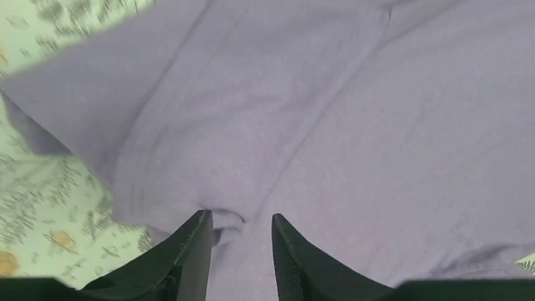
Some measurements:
Question: Which is it in the photo: is the floral cloth located at x=37, y=217 to the left or to the right of the lavender cloth located at x=367, y=83?
Answer: Left

Question: To get the floral cloth located at x=37, y=217 to the lavender cloth located at x=367, y=83, which way does it have to go in the frame: down or up?
Answer: Up

